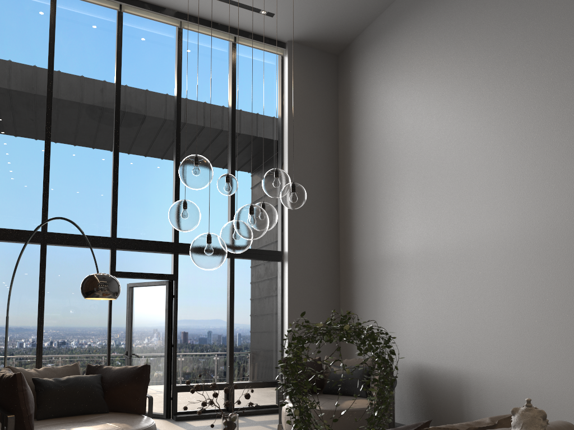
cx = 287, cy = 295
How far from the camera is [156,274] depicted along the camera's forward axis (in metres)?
6.93

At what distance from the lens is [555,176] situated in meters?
4.69

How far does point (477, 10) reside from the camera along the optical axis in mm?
5634

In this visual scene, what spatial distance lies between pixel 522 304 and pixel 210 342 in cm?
428

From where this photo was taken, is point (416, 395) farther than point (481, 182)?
Yes

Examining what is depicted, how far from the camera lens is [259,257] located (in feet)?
25.1

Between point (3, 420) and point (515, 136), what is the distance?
5490mm

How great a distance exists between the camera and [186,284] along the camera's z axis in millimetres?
7217

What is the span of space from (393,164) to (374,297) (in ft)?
6.24

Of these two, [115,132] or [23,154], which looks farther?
[115,132]

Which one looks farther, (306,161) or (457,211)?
(306,161)

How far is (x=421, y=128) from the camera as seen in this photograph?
6.41 meters

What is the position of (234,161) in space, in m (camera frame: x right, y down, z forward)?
(-0.81, -2.06, 7.58)

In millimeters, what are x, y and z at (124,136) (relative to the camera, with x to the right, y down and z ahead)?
(-2313, -2246, 6970)

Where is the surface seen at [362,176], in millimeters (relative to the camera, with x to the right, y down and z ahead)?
(1168, -1841, 7600)

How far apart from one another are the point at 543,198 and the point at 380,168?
2.81 metres

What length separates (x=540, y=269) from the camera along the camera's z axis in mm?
4794

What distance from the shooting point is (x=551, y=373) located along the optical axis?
4649 mm

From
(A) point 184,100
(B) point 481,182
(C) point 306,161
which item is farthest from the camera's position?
(C) point 306,161

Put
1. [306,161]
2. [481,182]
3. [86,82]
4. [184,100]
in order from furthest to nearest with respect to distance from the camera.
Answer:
[306,161]
[184,100]
[86,82]
[481,182]

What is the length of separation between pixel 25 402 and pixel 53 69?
4748 millimetres

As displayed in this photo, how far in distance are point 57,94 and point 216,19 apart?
2.63 m

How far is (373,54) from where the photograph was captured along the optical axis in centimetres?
746
